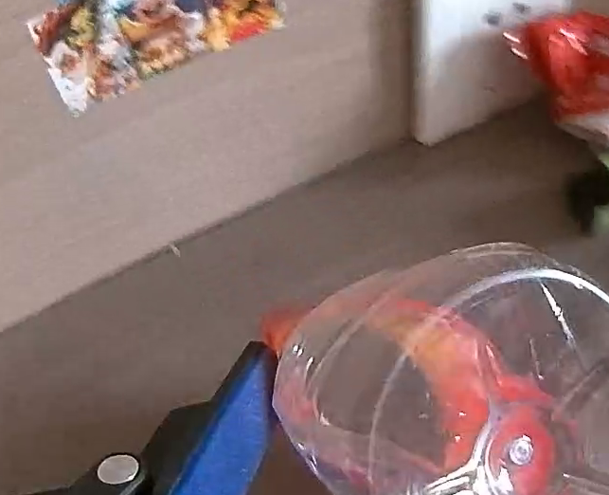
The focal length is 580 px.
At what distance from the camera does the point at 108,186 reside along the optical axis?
21.9 centimetres

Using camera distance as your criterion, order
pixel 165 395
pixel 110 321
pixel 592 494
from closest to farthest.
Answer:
pixel 592 494, pixel 165 395, pixel 110 321

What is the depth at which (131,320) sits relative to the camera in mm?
233

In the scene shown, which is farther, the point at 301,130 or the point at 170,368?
the point at 301,130

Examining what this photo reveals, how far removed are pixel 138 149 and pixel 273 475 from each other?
12.5 cm

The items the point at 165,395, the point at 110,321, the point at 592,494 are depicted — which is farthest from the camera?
the point at 110,321

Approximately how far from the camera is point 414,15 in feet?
0.728

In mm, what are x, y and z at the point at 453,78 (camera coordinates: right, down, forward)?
(64, -75, 245)

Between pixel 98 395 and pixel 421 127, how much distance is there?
18.4 cm

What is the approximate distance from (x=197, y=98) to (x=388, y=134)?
0.097 m

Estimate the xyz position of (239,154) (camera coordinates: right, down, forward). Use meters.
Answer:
(-0.027, -0.037, 0.236)

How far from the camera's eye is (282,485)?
0.594ft

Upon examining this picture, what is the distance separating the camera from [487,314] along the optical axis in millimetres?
92

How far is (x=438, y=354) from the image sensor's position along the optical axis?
9.1 cm

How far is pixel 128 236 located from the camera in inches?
9.45

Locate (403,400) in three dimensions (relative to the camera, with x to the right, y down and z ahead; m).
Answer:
(0.015, 0.025, 0.093)

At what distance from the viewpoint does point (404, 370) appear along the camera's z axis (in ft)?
0.303

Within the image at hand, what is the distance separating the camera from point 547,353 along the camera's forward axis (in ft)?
0.293

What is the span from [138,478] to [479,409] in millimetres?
56

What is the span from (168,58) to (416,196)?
12.1 centimetres

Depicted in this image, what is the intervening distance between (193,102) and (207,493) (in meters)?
0.156

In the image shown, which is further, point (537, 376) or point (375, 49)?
point (375, 49)

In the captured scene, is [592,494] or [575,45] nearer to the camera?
[592,494]
